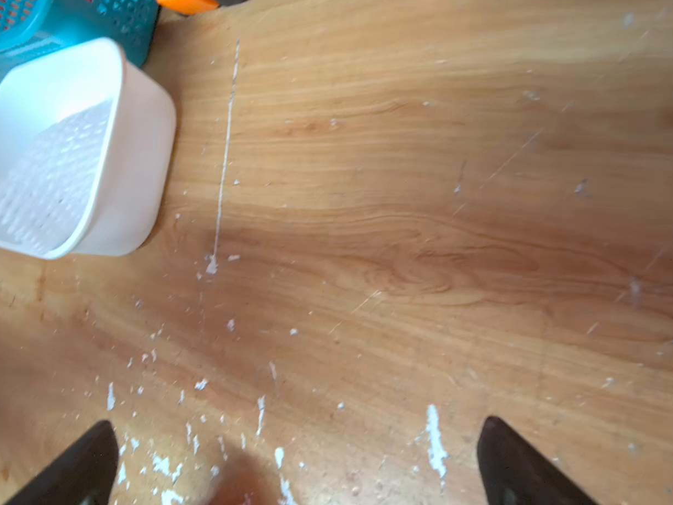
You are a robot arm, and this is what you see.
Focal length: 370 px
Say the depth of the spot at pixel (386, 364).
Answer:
20.2cm
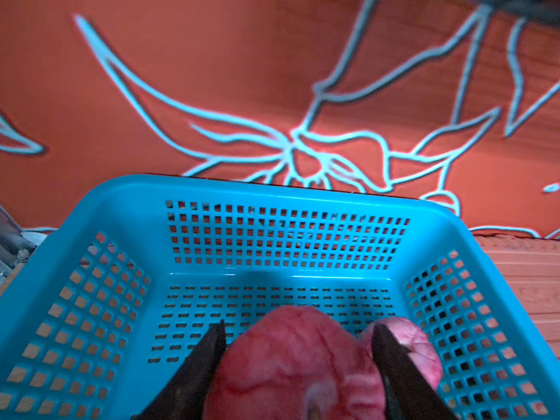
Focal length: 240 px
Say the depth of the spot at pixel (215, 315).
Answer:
25.1cm
